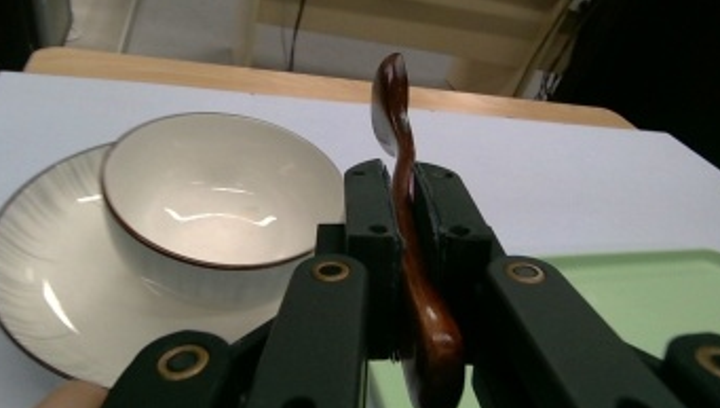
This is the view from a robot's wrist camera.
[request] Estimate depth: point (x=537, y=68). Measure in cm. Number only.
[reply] 179.9
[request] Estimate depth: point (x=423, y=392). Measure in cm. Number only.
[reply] 7.6
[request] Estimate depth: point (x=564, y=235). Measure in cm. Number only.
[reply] 39.2
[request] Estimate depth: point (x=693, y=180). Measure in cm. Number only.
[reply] 55.0
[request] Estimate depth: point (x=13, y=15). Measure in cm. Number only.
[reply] 112.9
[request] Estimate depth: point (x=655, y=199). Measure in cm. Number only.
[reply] 48.6
